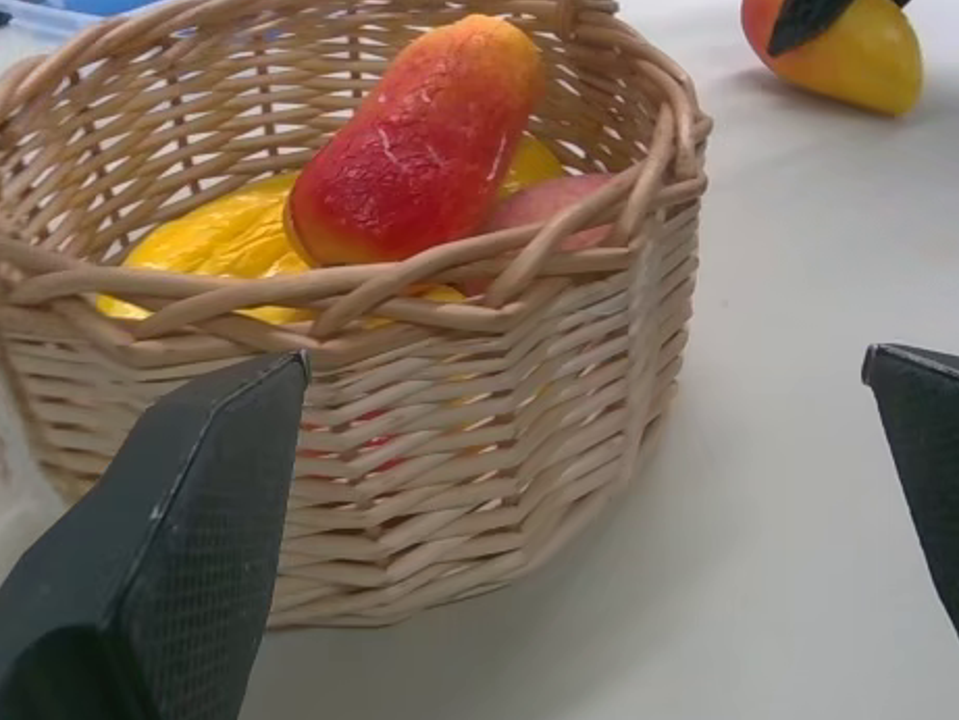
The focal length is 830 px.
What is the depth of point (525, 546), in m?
0.19
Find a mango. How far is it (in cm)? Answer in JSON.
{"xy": [404, 182], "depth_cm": 21.2}
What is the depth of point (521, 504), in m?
0.18
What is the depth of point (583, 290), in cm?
16.1
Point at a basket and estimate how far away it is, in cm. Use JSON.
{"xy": [475, 425], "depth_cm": 16.7}
